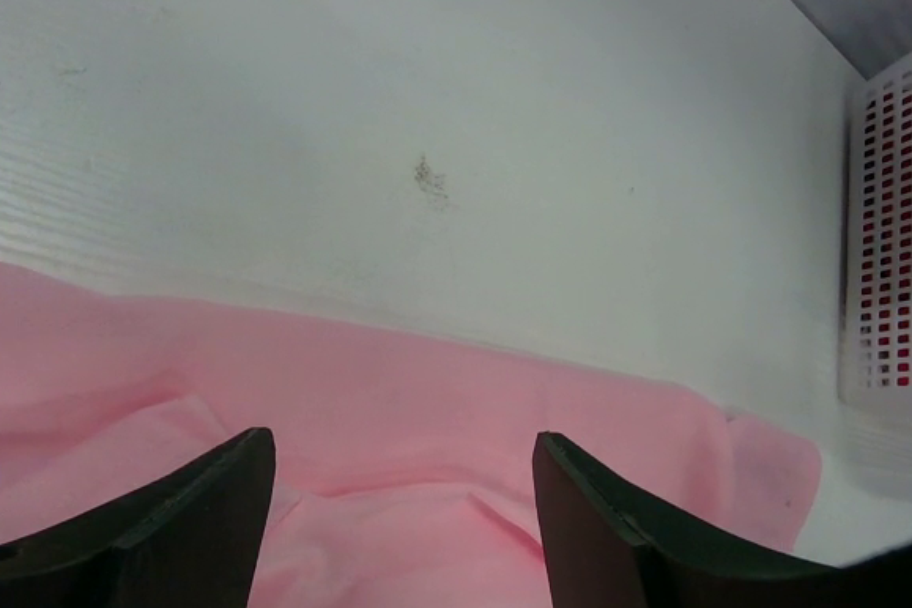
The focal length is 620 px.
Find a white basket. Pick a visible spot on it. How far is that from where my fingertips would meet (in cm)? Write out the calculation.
Where the fingertips would meet: pixel (401, 443), depth ≈ 14.9 cm
White basket: pixel (890, 252), depth ≈ 45.5 cm
Forward = object depth - fingertip depth = 45.5 - 14.9 = 30.6 cm
Right of the fingertips ≈ 35.4 cm
Down from the fingertips ≈ -10.7 cm
Total distance = √(forward² + right² + down²) = √(30.6² + 35.4² + (-10.7)²) = 48.0 cm
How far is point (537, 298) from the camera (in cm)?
29.5
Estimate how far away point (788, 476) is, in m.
0.392
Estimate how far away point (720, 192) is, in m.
0.395
